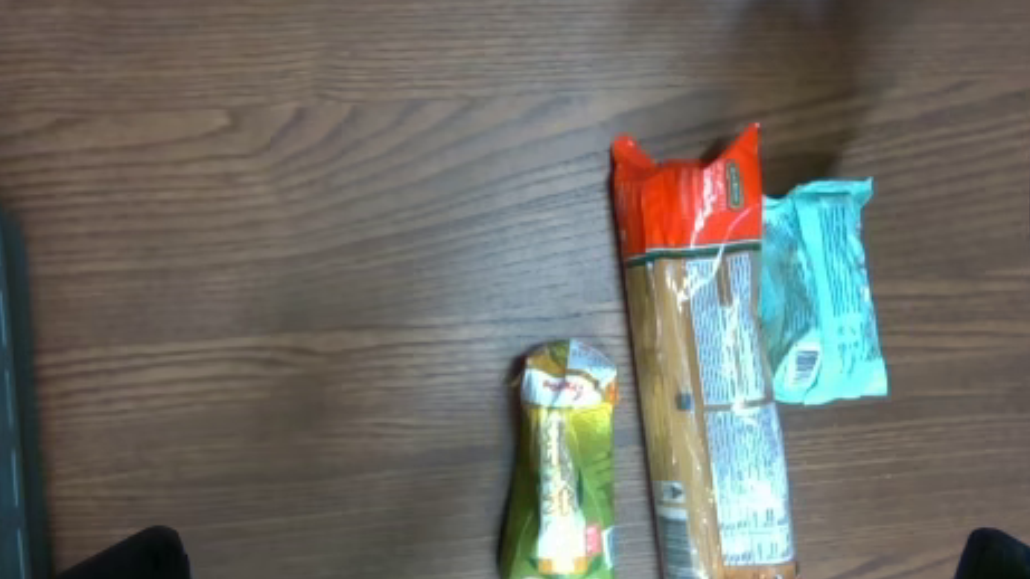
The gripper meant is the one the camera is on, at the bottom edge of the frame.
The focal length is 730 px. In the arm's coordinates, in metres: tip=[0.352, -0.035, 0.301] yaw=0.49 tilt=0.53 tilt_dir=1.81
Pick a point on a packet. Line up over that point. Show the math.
Packet: at (687, 202)
Spot straight below the gripper: (474, 405)
Error right in the image ≈ 0.104 m
Error up in the image ≈ 0.108 m
Image right, in the arm's axes = (cos(yaw), sin(yaw)) = (cos(0.49), sin(0.49)) = (0.882, 0.471)
Image up, in the arm's axes = (-sin(yaw), cos(yaw)) = (-0.471, 0.882)
Move = error right × image right + error up × image up = 0.104 × (0.882, 0.471) + 0.108 × (-0.471, 0.882) = (0.041, 0.144) m
Target = tip + move = (0.352, -0.035) + (0.041, 0.144) = (0.393, 0.109) m
Distance to move = √(0.041² + 0.144²) = 0.150 m
Lined up before the move (within 0.02 m)? 0.150 ≥ 0.02, so no
